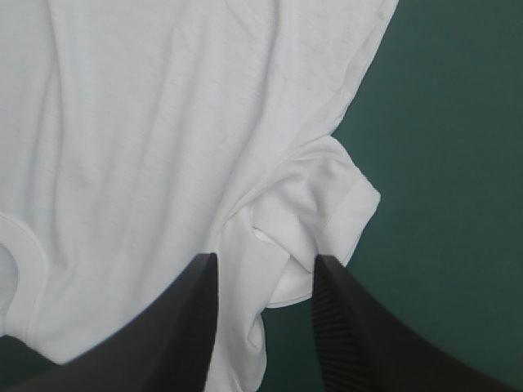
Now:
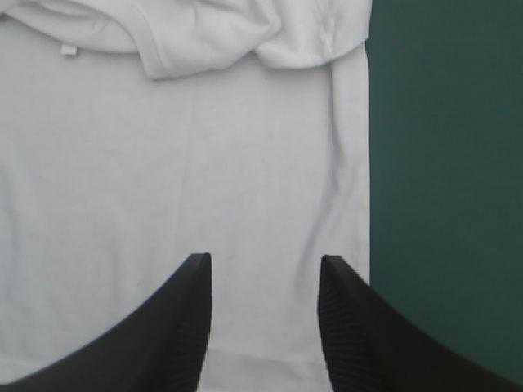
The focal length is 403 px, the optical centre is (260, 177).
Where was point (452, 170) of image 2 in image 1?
[501, 27]
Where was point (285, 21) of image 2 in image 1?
out of view
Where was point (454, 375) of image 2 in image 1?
on the gripper
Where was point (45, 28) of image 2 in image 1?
out of view
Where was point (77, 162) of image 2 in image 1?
out of view
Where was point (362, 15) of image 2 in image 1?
out of view
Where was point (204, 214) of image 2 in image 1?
[241, 50]
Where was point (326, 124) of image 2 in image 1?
out of view
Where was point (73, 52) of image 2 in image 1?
out of view
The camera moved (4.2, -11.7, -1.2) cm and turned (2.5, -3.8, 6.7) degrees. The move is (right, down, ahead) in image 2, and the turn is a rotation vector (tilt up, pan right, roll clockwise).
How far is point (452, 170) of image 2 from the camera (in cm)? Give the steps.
Same point in image 1: (501, 27)
Lens distortion: small
Without the rotation = (501, 27) rotated by (-2.5, 3.8, -6.7) degrees = (515, 12)
Parallax in y = 12 − 170 = -158 px
Pixels from centre = 12 − 177 = -165 px
Depth = (focal length × move down − pixels from centre × move ahead) / parallax = (403 × (-11.7) − (-165) × (-1.2)) / (-158) = (-4715.1 − 198) / (-158) = -4913.1 / (-158) = 31.1 cm
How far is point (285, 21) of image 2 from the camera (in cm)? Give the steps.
Same point in image 1: out of view, so can't triangulate
Depth by eye ≈ 34.0 cm
